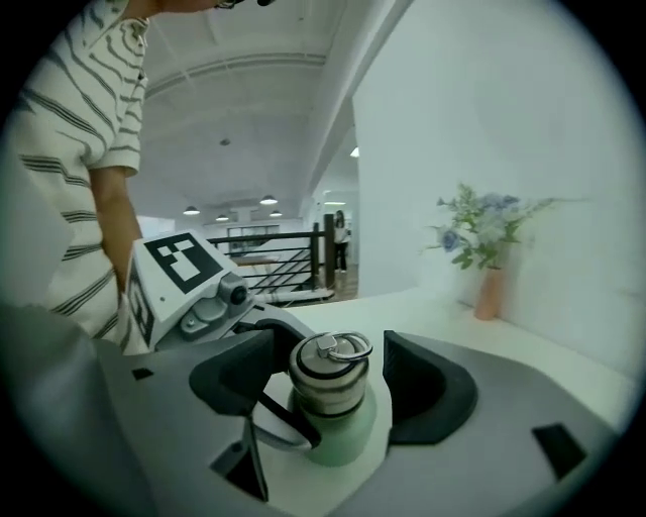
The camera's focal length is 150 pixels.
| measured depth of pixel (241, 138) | 2.6 m |
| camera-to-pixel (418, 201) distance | 0.5 m |
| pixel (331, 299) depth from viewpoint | 2.3 m |
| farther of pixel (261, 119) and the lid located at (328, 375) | Pixel (261, 119) |
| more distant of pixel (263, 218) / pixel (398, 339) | Pixel (263, 218) |
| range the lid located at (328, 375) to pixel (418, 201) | 0.6 m |
